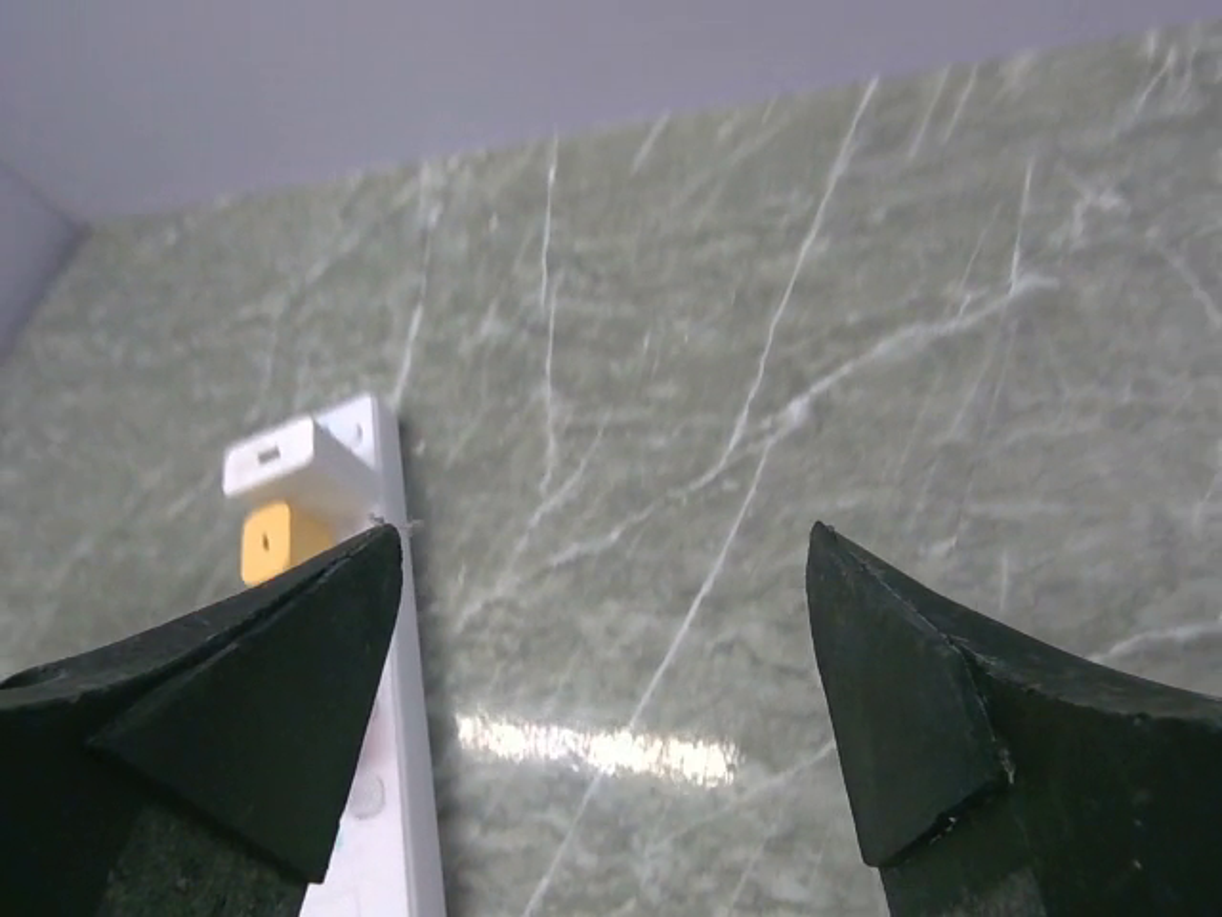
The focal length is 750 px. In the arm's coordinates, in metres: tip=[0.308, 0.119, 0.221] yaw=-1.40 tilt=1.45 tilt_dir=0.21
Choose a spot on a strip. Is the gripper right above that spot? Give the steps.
Strip: at (400, 784)
Where the gripper would land: (782, 753)
Gap right in the image ≈ -0.164 m
Gap up in the image ≈ -0.010 m
Image right, in the arm's axes = (cos(yaw), sin(yaw)) = (cos(-1.40), sin(-1.40)) = (0.170, -0.985)
Image up, in the arm's axes = (-sin(yaw), cos(yaw)) = (0.985, 0.170)
Move = gap right × image right + gap up × image up = -0.164 × (0.170, -0.985) + (-0.010) × (0.985, 0.170) = (-0.038, 0.160) m
New position = tip + move = (0.308, 0.119) + (-0.038, 0.160) = (0.270, 0.279) m
Distance to move = √((-0.038)² + 0.160²) = 0.164 m
Lined up (within 0.02 m)? 0.164 ≥ 0.02, so no
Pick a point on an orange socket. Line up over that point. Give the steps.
Orange socket: at (277, 541)
Where the gripper would land: (782, 753)
Gap right in the image ≈ -0.227 m
Gap up in the image ≈ 0.098 m
Image right, in the arm's axes = (cos(yaw), sin(yaw)) = (cos(-1.40), sin(-1.40)) = (0.170, -0.985)
Image up, in the arm's axes = (-sin(yaw), cos(yaw)) = (0.985, 0.170)
Move = gap right × image right + gap up × image up = -0.227 × (0.170, -0.985) + 0.098 × (0.985, 0.170) = (0.058, 0.240) m
New position = tip + move = (0.308, 0.119) + (0.058, 0.240) = (0.366, 0.359) m
Distance to move = √(0.058² + 0.240²) = 0.247 m
Lined up already (within 0.02 m)? 0.247 ≥ 0.02, so no
